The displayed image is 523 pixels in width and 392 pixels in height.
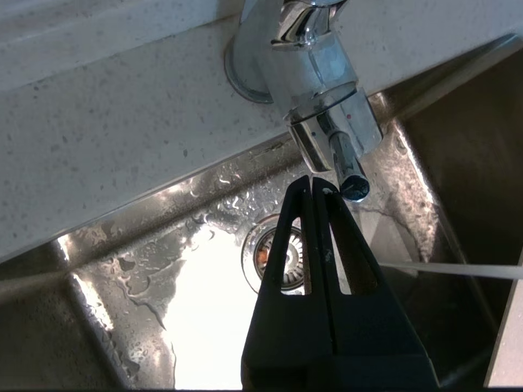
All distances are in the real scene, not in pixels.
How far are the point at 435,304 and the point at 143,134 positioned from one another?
17.86 inches

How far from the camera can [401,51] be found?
0.882 ft

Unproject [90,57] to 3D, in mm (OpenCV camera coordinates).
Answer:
(-109, -89, 236)

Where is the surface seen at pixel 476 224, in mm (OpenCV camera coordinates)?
(291, 38, 457)

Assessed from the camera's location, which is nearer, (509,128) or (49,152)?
(49,152)

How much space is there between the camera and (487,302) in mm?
489

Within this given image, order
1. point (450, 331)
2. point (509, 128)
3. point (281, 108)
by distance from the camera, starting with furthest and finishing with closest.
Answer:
point (450, 331)
point (509, 128)
point (281, 108)

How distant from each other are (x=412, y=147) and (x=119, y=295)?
0.431 metres

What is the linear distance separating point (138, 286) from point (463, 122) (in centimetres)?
43.5

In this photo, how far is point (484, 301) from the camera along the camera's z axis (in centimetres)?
49.0

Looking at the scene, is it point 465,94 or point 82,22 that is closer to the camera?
point 82,22

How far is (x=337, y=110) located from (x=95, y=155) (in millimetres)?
153

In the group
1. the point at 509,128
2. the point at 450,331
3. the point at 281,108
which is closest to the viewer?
the point at 281,108

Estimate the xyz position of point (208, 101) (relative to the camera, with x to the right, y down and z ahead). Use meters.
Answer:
(-0.035, -0.064, 0.241)

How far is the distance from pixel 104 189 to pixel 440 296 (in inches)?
18.28

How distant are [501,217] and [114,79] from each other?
447mm

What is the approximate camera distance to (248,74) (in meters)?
0.230

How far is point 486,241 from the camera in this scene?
1.492 ft

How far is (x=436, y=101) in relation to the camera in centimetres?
43.0

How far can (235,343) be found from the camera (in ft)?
1.430

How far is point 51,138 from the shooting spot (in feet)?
0.747

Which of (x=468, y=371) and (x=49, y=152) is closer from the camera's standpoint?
(x=49, y=152)

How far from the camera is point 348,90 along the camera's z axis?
18.0 cm
